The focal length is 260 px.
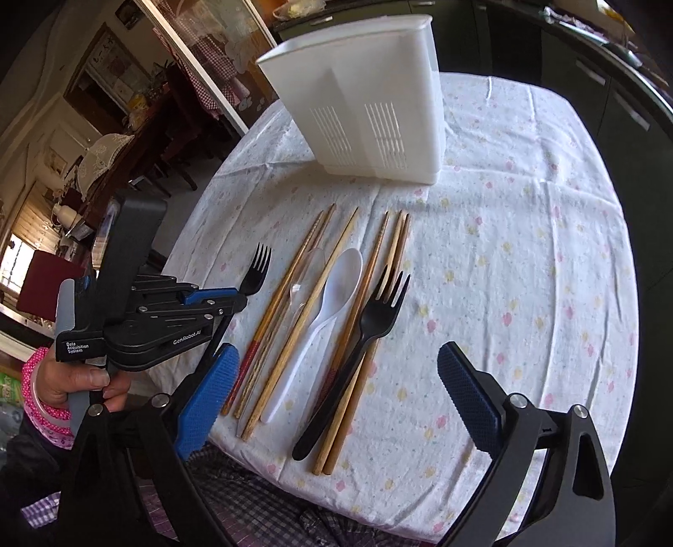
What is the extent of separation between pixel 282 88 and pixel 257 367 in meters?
0.249

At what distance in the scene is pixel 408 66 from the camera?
12.3 centimetres

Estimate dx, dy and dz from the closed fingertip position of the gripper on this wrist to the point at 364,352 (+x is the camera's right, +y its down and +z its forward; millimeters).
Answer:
(21, 18, 55)

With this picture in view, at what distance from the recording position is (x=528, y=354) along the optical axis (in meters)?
0.144

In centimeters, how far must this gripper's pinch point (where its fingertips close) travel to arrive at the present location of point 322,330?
8.3

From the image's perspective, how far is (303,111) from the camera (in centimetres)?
20.0

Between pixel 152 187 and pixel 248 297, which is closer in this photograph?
pixel 248 297

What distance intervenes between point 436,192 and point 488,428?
0.699 feet

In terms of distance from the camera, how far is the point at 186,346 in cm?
14.8

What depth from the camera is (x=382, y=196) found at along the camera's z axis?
0.243 m

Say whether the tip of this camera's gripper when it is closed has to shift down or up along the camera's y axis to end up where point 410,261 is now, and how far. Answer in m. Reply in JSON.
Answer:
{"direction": "up", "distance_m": 0.050}

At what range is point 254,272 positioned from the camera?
26.0cm

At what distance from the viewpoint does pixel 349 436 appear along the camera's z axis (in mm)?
168

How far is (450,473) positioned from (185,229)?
0.446m

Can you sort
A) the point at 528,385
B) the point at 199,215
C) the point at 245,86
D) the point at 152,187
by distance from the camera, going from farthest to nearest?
the point at 152,187, the point at 245,86, the point at 199,215, the point at 528,385

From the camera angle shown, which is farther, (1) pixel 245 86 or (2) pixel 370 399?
(1) pixel 245 86

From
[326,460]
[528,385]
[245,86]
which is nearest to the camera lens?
[528,385]

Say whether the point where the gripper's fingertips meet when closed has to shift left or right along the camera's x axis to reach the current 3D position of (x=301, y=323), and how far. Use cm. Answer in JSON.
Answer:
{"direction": "left", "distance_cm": 2.9}

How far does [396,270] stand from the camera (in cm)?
20.6

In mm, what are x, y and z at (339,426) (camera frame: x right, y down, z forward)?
(4, 110, 171)

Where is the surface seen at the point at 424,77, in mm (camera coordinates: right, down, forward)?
(61, -136, 129)

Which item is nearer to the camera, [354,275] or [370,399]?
[370,399]

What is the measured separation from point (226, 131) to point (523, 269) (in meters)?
2.456

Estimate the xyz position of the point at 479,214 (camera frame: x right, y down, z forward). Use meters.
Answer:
(0.130, -0.057, 0.202)

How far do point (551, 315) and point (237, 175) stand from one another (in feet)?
1.421

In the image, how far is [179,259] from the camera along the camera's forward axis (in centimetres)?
33.3

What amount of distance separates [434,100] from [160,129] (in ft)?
6.937
